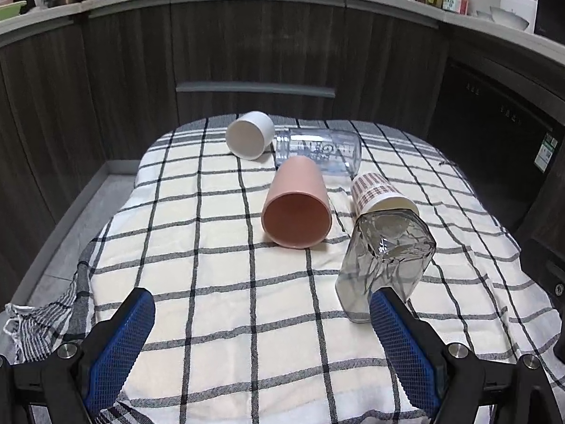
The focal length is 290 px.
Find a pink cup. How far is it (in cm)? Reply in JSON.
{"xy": [295, 217], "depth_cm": 32.4}
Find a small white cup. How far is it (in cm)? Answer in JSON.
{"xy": [251, 133], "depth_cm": 44.4}
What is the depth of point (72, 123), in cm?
92.1
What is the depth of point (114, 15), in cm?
80.2
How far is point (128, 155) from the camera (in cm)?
120.6
